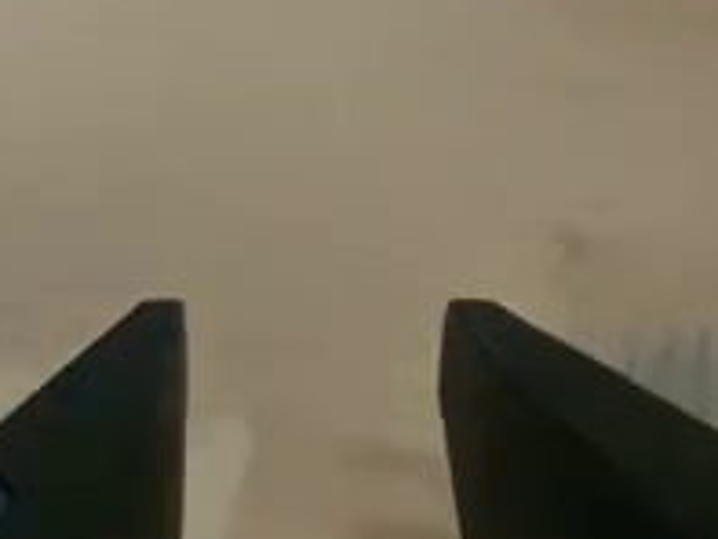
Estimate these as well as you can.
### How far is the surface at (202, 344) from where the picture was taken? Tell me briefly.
219 mm, roughly.

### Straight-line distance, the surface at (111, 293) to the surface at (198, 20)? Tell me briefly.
53 mm

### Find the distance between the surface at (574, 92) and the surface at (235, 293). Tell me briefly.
About 73 mm, straight-line.

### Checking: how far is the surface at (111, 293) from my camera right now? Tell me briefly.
Somewhere near 215 mm.

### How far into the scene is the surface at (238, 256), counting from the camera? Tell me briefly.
Close to 218 mm.

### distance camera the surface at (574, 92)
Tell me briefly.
Somewhere near 223 mm.

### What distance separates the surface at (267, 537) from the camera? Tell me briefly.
About 226 mm.

